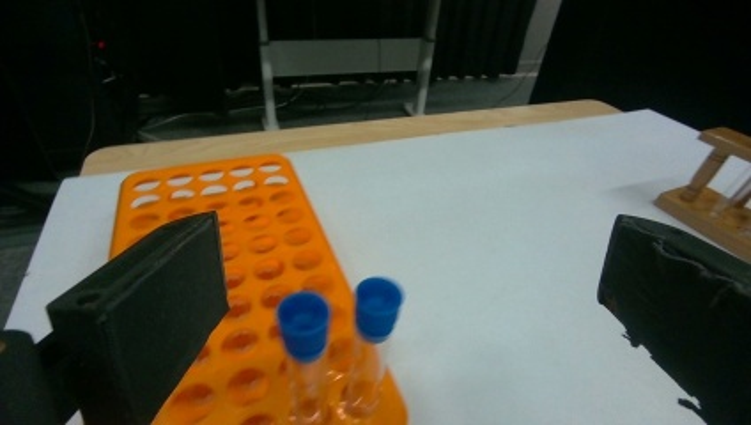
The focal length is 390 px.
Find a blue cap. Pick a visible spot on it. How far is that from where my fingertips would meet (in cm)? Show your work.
Where the fingertips would meet: at (408, 238), depth ~ 11.4 cm
Blue cap: at (303, 314), depth ~ 12.0 cm
Ahead = object depth - fingertip depth = 12.0 - 11.4 = 0.6 cm
Right of the fingertips ~ -3.2 cm
Down from the fingertips ~ 2.4 cm
Straight-line distance = sqrt(ahead**2 + right**2 + down**2) = sqrt(0.6**2 + (-3.2)**2 + 2.4**2) = 4.0 cm
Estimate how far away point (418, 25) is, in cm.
213.7
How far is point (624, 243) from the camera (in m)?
0.078
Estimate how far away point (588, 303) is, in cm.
28.6
